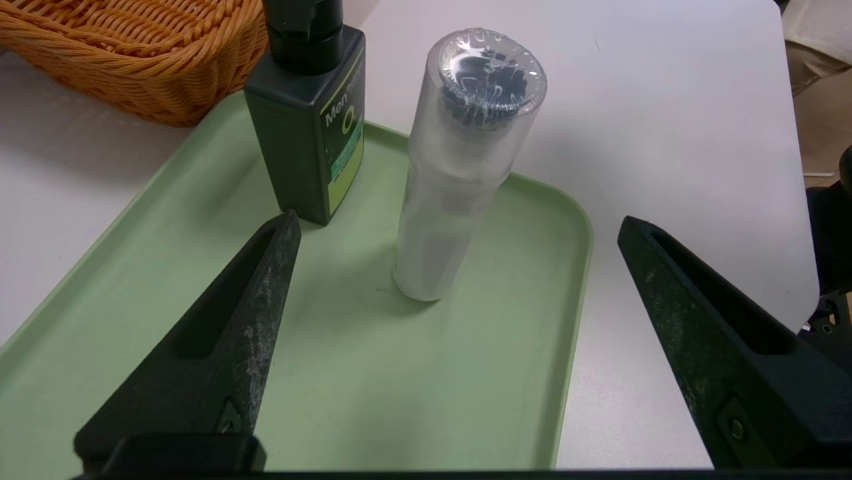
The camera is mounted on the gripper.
I want the one farther from the camera, the dark green pump bottle located at (x=306, y=79) or the white bottle located at (x=483, y=91). -> The dark green pump bottle is further.
Find the true width of the white bottle located at (x=483, y=91). -> My estimate is 3.6 cm.
Depth reading at the tray? -> Maybe 22.8 cm.
